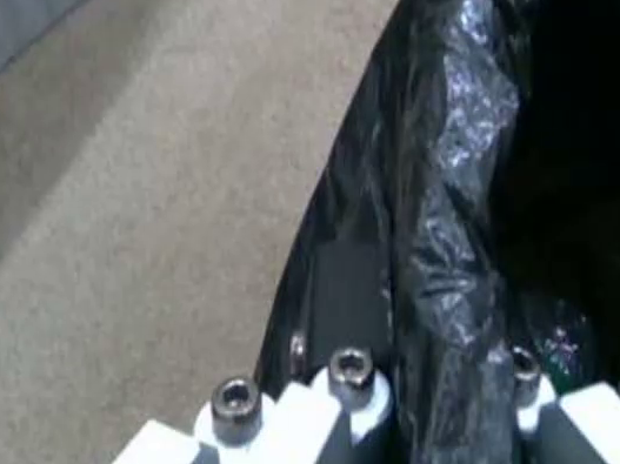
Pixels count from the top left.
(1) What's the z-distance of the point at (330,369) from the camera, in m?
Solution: That's 0.099 m.
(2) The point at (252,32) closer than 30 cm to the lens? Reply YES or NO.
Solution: NO.
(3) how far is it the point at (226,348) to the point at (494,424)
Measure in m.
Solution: Around 0.387 m.
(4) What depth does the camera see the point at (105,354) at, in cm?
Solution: Its depth is about 45.1 cm.
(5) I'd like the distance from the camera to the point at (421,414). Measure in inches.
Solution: It's 3.6 in away.
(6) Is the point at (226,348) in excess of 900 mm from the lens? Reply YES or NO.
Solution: NO.
